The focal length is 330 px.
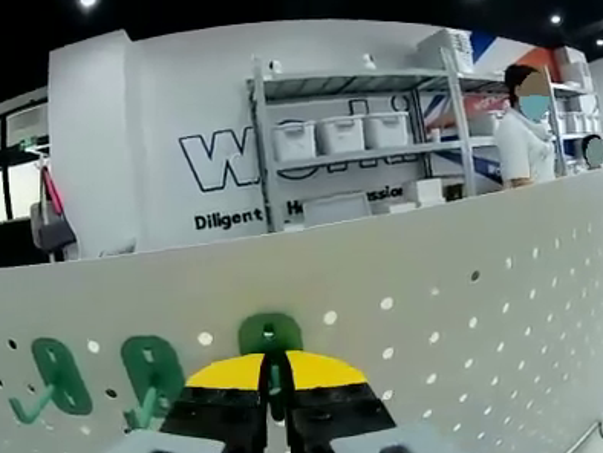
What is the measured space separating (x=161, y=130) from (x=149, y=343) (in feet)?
8.390

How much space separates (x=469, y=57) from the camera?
2.260m

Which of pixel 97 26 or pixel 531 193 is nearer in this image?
pixel 531 193

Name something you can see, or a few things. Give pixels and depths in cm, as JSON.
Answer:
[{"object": "white perforated mounting plate", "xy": [444, 288], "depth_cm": 13.9}]

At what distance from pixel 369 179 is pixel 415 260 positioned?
2633mm

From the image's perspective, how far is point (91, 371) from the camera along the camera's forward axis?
0.112 m

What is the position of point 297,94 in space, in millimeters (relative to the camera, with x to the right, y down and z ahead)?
(-16, -990, 2291)

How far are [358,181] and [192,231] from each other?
4.660ft

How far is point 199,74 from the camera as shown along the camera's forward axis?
232.2 cm

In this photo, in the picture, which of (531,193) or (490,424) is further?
(490,424)

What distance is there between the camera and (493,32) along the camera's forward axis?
2.882 meters

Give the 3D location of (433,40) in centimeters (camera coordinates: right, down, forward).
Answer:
(119.6, -156.7, 230.3)

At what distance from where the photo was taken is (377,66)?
262.6 centimetres

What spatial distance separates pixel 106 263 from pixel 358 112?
9.067 feet

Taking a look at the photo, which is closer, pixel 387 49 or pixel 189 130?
pixel 189 130

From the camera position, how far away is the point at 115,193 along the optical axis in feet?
6.736

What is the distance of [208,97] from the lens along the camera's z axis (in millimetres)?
2359

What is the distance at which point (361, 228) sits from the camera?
12.7cm
